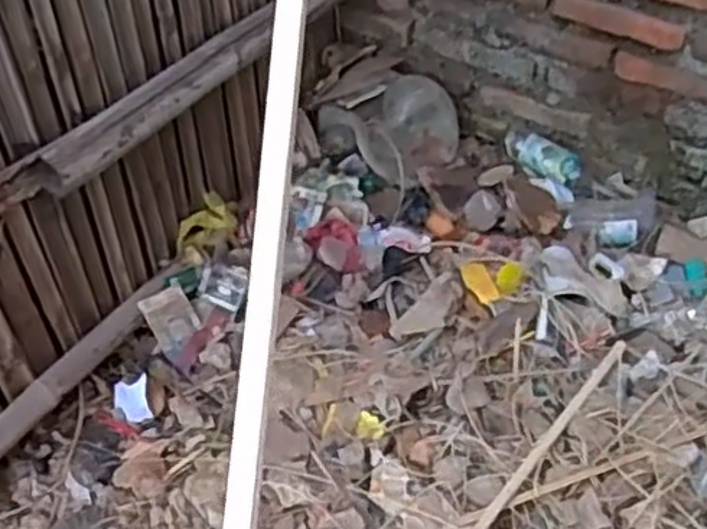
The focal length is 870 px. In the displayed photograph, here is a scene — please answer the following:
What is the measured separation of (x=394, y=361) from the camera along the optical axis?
1341mm

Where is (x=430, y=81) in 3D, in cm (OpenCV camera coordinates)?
(14.4, -33.8, 171.9)

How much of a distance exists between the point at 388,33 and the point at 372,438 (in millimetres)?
903

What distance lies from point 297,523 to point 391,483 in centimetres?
14.4

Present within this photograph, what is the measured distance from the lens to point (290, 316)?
1.419 m

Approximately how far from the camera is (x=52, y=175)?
1142 mm

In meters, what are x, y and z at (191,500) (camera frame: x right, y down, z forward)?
(-0.228, 0.334, 1.184)

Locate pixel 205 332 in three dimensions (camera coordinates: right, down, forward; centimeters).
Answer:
(-24.2, 11.5, 141.4)

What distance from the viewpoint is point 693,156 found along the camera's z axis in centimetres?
155.8

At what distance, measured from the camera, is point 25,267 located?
1208mm

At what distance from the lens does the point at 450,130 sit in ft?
5.596

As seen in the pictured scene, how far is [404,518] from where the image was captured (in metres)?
1.152

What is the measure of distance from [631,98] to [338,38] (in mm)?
588

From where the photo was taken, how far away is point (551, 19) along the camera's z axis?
5.218 ft

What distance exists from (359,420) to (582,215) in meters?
0.626

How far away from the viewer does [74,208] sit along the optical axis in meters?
1.274
